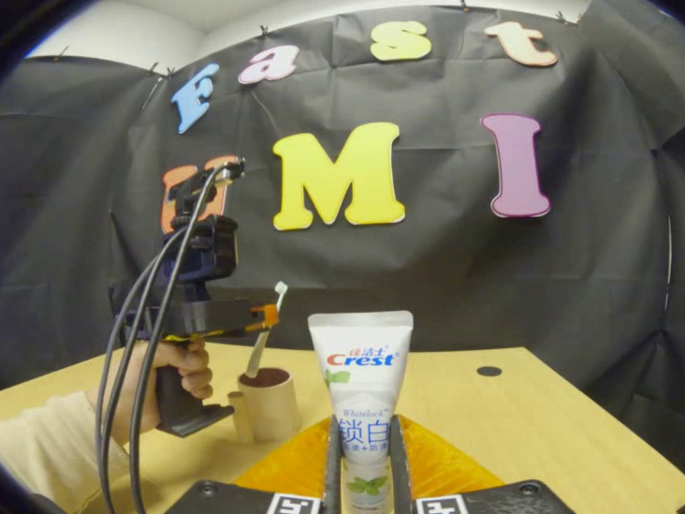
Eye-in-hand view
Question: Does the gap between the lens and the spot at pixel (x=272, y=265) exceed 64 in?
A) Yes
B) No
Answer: B)

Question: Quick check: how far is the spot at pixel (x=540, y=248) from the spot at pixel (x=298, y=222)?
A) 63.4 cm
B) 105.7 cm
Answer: A)

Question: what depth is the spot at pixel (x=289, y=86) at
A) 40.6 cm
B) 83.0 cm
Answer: B)

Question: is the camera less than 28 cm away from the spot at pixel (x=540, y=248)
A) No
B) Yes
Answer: A)

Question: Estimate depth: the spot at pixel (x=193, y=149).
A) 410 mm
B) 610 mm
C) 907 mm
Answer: C)

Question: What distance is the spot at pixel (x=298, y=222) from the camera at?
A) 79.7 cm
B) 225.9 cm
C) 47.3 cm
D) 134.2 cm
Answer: A)

